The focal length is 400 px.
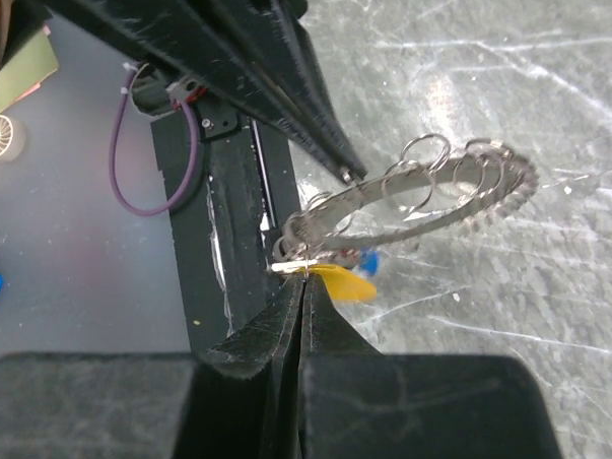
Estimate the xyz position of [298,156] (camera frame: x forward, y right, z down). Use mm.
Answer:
(442, -8, -80)

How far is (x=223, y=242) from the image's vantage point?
1.477 feet

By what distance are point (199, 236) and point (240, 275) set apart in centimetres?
6.8

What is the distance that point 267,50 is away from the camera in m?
0.14

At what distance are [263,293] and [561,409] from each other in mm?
299

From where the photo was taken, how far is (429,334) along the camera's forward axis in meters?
0.38

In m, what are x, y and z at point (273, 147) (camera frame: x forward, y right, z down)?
(0.453, -0.036, -0.092)

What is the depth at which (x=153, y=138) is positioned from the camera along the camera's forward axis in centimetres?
49.5

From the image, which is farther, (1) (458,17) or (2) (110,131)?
(2) (110,131)

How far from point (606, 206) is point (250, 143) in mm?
362

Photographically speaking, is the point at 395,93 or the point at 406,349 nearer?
the point at 406,349

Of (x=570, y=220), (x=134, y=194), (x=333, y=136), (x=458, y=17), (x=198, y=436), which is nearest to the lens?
(x=198, y=436)

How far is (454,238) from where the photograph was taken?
383mm

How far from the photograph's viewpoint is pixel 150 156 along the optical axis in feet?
1.62

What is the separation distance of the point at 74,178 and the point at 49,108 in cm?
11.6

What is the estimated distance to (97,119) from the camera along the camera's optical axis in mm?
526

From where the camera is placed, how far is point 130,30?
0.402 ft

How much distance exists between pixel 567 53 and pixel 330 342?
43.1cm

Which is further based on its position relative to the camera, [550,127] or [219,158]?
[219,158]

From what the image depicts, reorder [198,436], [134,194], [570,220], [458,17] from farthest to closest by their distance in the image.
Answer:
[134,194] → [458,17] → [570,220] → [198,436]

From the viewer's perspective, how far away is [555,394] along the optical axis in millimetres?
341

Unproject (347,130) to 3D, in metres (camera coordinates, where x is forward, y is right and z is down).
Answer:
(0.430, 0.045, -0.107)

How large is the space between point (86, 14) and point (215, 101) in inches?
14.07
